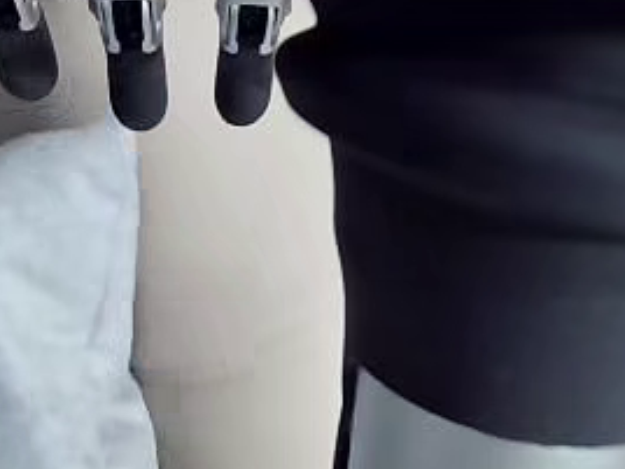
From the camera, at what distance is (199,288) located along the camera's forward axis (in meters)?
0.35

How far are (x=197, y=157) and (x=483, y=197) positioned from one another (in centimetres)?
27.7

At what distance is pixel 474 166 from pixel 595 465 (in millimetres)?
35

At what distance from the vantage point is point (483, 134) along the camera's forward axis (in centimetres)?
6.2

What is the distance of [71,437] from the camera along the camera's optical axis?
329 millimetres

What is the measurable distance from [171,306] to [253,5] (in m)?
0.23

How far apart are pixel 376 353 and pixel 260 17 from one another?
9.3 centimetres

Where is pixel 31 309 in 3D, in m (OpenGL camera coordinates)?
(-0.128, -0.034, -0.314)

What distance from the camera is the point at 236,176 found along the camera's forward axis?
1.092 ft

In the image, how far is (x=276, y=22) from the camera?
0.498 feet

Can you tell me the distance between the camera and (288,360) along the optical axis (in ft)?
1.17

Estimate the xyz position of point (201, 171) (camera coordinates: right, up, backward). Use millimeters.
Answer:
(-54, 30, -332)

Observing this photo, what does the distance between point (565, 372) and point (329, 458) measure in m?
0.32

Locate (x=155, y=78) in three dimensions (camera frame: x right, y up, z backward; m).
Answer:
(-0.041, 0.040, -0.178)

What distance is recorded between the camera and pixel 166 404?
36.5 cm

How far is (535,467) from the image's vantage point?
7.3 centimetres

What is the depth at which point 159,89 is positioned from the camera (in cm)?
18.4

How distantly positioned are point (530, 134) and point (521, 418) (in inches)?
1.15
